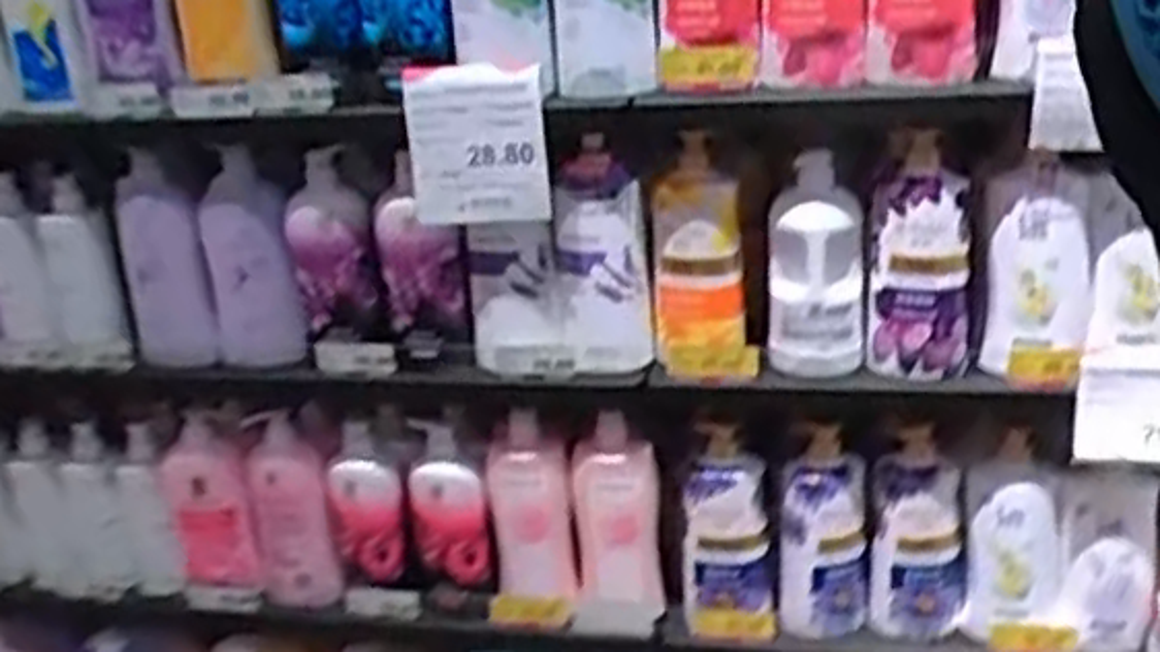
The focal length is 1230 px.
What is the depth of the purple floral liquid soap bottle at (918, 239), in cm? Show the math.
Edge pixels: (924, 128), (915, 380)
Real size ≈ 26.1 cm
Size in pixels = √((924 − 915)² + (380 − 128)²) = 252 px
Depth = focal length × real size ÷ size in pixels = 1230 × 26.1 ÷ 252 = 127.4 cm
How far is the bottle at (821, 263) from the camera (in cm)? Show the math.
Edge pixels: (817, 147), (814, 377)
Real size ≈ 24.0 cm
Size in pixels = √((817 − 814)² + (377 − 147)²) = 230 px
Depth = focal length × real size ÷ size in pixels = 1230 × 24.0 ÷ 230 = 128.3 cm
